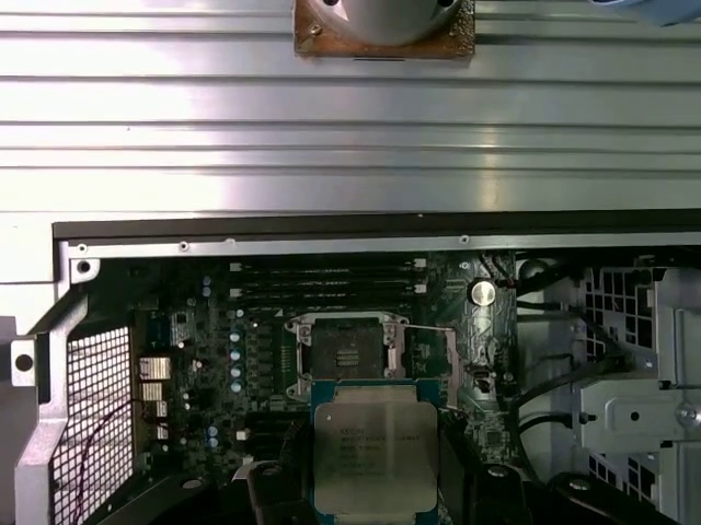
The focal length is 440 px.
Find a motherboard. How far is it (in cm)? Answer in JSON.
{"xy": [246, 328], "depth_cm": 36.0}
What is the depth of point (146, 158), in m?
0.380
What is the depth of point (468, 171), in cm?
38.6
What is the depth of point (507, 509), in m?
0.093
